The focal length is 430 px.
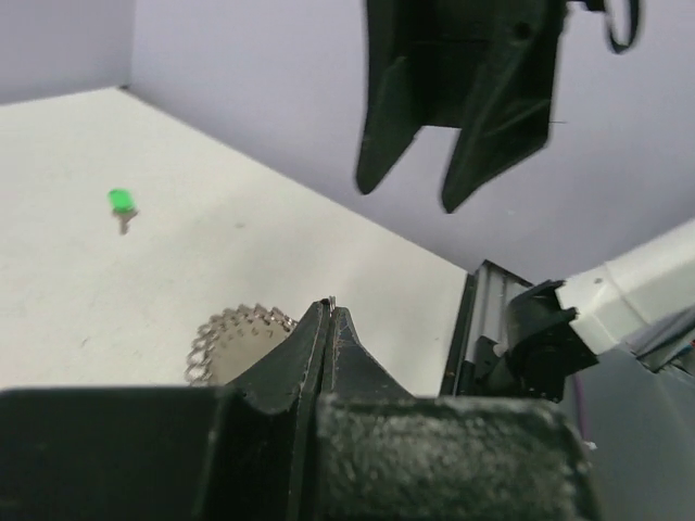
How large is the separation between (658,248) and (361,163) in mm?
286

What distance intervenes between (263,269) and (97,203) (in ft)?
0.70

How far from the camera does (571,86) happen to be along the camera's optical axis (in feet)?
1.87

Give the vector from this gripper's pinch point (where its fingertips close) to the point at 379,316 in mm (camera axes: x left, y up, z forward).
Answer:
(-48, -47, 385)

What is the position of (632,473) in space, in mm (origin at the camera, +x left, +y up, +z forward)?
(-328, -238, 482)

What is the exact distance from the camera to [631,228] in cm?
63.1

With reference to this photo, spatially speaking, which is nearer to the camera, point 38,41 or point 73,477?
point 73,477

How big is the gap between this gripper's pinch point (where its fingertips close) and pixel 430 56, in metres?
0.17

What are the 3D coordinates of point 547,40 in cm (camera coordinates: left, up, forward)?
(-9.4, 10.4, 19.6)

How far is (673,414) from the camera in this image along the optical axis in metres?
0.60

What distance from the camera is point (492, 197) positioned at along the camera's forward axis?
2.230 feet

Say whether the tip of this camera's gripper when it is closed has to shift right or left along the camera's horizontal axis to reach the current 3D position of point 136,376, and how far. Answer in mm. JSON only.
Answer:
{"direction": "left", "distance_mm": 173}

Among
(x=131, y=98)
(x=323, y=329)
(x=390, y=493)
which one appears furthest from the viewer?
(x=131, y=98)

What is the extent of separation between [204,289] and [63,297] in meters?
0.13

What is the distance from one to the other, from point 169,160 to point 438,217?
438mm

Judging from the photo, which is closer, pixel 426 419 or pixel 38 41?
pixel 426 419

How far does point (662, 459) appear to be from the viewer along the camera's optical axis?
0.52 metres

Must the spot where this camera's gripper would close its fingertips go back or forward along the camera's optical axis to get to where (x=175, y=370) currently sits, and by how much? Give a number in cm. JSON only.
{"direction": "forward", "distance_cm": 23.0}

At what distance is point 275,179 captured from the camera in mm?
702

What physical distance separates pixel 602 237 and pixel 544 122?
0.52 meters

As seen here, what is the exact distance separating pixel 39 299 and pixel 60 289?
19 millimetres

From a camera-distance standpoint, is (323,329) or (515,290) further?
(515,290)

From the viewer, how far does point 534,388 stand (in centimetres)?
41.7

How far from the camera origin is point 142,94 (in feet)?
2.66

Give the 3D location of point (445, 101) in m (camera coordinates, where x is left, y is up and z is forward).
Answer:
(-0.059, 0.096, 0.248)

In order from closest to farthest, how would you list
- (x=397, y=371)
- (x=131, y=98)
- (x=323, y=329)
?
(x=323, y=329) → (x=397, y=371) → (x=131, y=98)

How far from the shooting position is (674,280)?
340 mm
